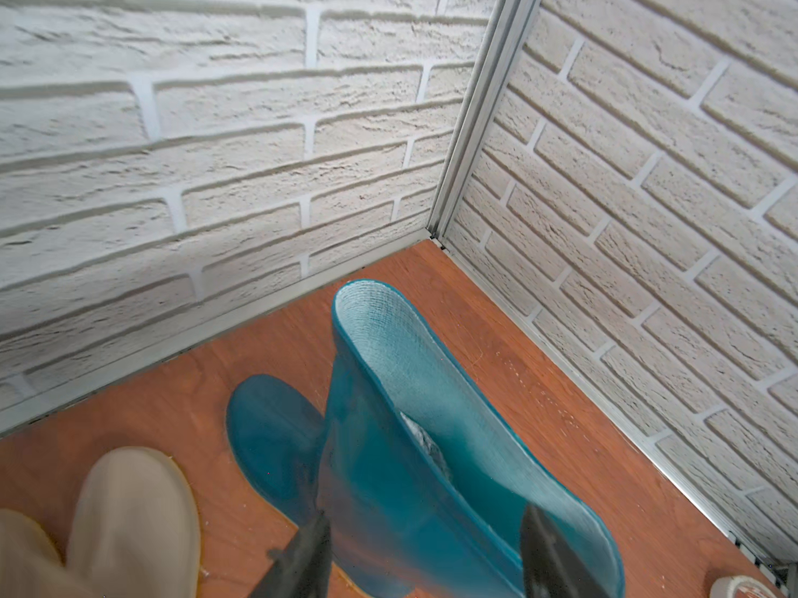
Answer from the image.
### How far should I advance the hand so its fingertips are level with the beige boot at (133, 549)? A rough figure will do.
~124mm

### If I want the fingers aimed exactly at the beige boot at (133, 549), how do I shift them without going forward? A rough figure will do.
246mm left and 212mm down

